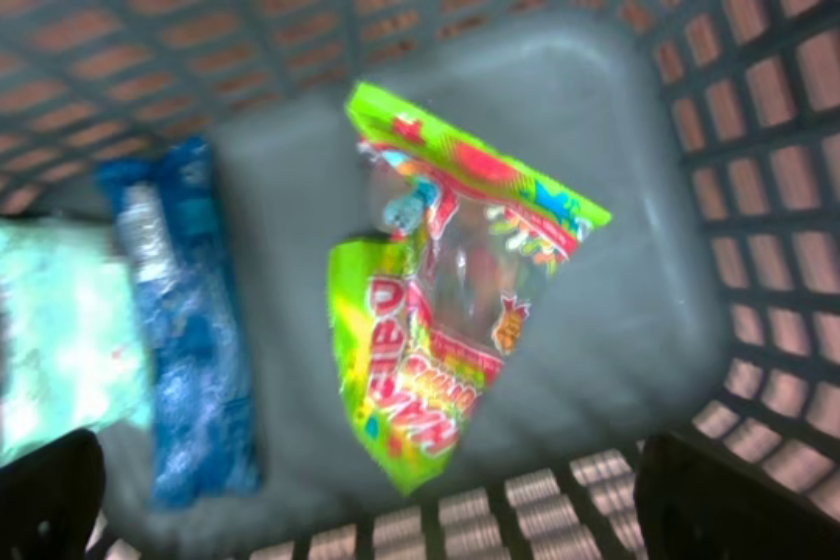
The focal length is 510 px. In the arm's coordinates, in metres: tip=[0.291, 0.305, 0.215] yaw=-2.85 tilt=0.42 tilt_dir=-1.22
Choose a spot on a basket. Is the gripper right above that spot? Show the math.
Basket: at (674, 101)
Where the gripper would land: (370, 337)
Gap right in the image ≈ 0.147 m
Gap up in the image ≈ 0.117 m
Image right, in the arm's axes = (cos(yaw), sin(yaw)) = (cos(-2.85), sin(-2.85)) = (-0.958, -0.287)
Image up, in the arm's axes = (-sin(yaw), cos(yaw)) = (0.287, -0.958)
Move = gap right · image right + gap up · image up = 0.147 · (-0.958, -0.287) + 0.117 · (0.287, -0.958) = (-0.107, -0.154) m
Target = tip + move = (0.291, 0.305) + (-0.107, -0.154) = (0.184, 0.151) m
Distance to move = √((-0.107)² + (-0.154)²) = 0.188 m
Lined up (within 0.02 m)? 0.188 ≥ 0.02, so no
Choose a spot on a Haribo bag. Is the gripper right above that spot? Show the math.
Haribo bag: at (434, 288)
Where the gripper would land: (370, 337)
Gap right in the image ≈ 0.031 m
Gap up in the image ≈ 0.025 m
Image right, in the arm's axes = (cos(yaw), sin(yaw)) = (cos(-2.85), sin(-2.85)) = (-0.958, -0.287)
Image up, in the arm's axes = (-sin(yaw), cos(yaw)) = (0.287, -0.958)
Move = gap right · image right + gap up · image up = 0.031 · (-0.958, -0.287) + 0.025 · (0.287, -0.958) = (-0.023, -0.033) m
Target = tip + move = (0.291, 0.305) + (-0.023, -0.033) = (0.268, 0.272) m
Distance to move = √((-0.023)² + (-0.033)²) = 0.040 m
Lined up (within 0.02 m)? 0.040 ≥ 0.02, so no
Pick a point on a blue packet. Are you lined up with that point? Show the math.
Blue packet: at (159, 192)
Where the gripper would land: (370, 337)
Gap right in the image ≈ -0.108 m
Gap up in the image ≈ 0.072 m
Image right, in the arm's axes = (cos(yaw), sin(yaw)) = (cos(-2.85), sin(-2.85)) = (-0.958, -0.287)
Image up, in the arm's axes = (-sin(yaw), cos(yaw)) = (0.287, -0.958)
Move = gap right · image right + gap up · image up = -0.108 · (-0.958, -0.287) + 0.072 · (0.287, -0.958) = (0.124, -0.038) m
Target = tip + move = (0.291, 0.305) + (0.124, -0.038) = (0.415, 0.267) m
Distance to move = √(0.124² + (-0.038)²) = 0.130 m
Lined up (within 0.02 m)? 0.130 ≥ 0.02, so no
